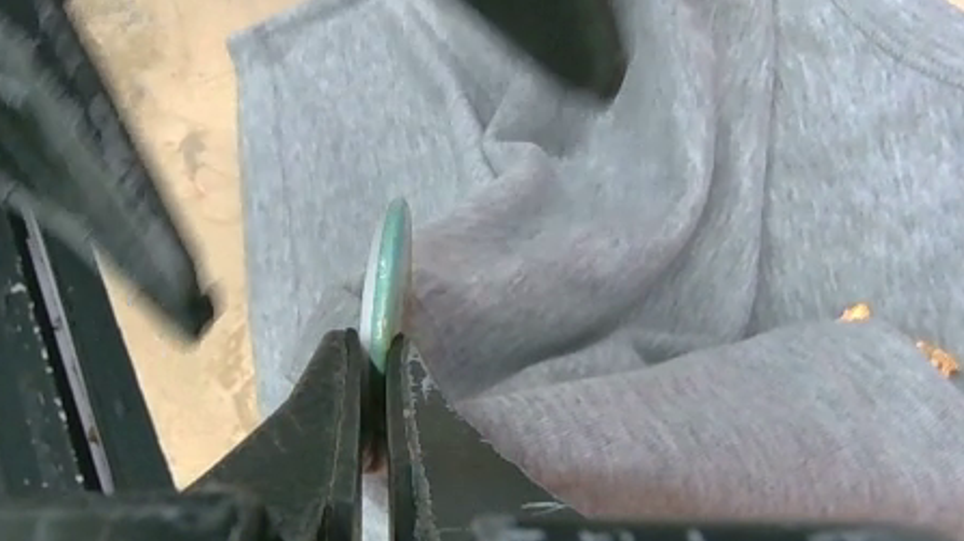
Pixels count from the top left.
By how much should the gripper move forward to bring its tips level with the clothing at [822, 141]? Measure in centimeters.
about 10.7 cm
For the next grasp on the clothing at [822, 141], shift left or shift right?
right
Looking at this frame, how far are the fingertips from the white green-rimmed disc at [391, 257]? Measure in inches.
about 0.7 in
